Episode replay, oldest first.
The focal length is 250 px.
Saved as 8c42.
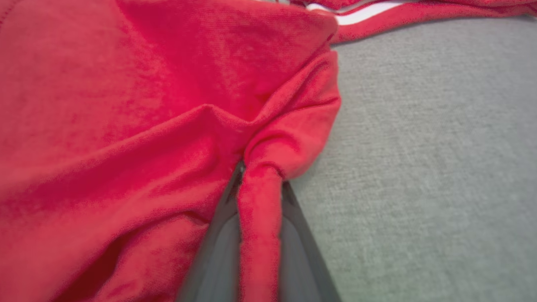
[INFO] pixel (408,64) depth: 14.3 centimeters
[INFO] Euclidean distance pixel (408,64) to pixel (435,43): 3.2 centimeters
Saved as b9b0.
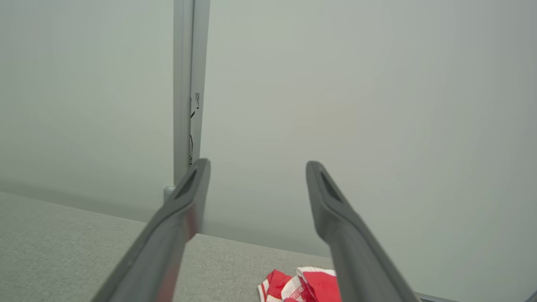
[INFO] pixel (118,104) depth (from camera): 53.8 centimeters
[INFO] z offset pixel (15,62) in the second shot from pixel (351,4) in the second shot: 7.2 centimeters
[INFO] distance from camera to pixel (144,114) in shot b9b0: 54.7 centimeters
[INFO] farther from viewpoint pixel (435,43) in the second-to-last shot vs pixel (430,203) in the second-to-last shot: pixel (435,43) in the second-to-last shot
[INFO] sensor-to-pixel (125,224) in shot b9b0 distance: 36.1 centimeters
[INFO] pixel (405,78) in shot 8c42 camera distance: 13.7 centimeters
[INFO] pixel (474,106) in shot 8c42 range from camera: 12.5 centimeters
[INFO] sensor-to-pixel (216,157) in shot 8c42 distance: 10.5 centimeters
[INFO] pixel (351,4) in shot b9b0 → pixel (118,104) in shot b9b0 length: 52.1 centimeters
